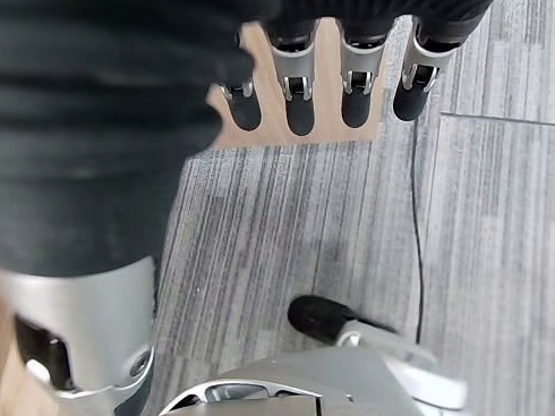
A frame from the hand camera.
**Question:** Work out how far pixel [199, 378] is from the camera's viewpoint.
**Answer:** Approx. 60.5 cm

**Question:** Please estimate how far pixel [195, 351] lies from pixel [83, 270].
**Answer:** Approx. 60.8 cm

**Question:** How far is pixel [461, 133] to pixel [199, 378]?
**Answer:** Approx. 60.9 cm

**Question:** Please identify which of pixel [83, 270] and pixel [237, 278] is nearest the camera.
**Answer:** Pixel [83, 270]

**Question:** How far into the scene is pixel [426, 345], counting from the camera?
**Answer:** Approx. 56.6 cm

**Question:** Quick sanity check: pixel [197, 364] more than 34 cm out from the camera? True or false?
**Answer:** True

